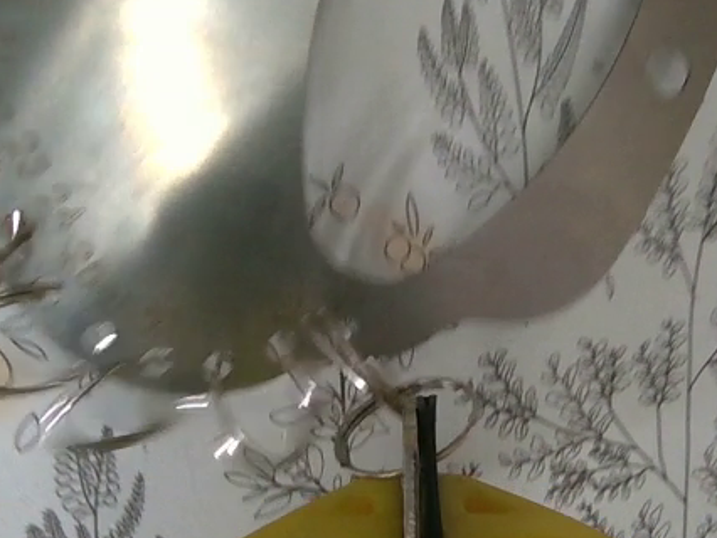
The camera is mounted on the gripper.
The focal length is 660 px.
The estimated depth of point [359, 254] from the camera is 119 mm.
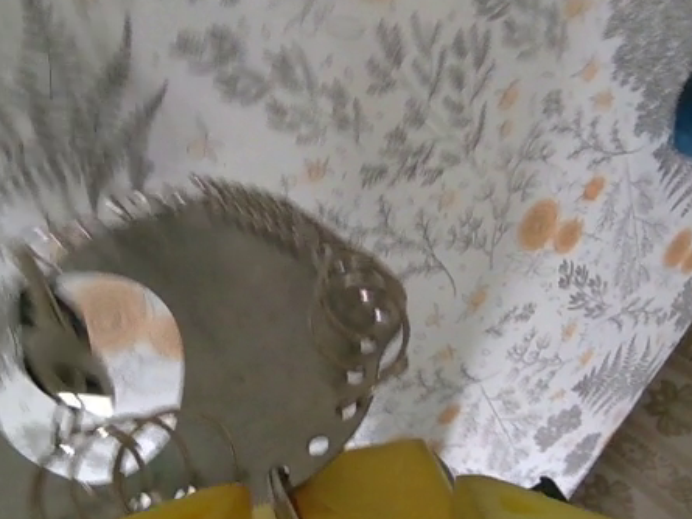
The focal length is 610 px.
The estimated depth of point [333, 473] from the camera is 113 mm.
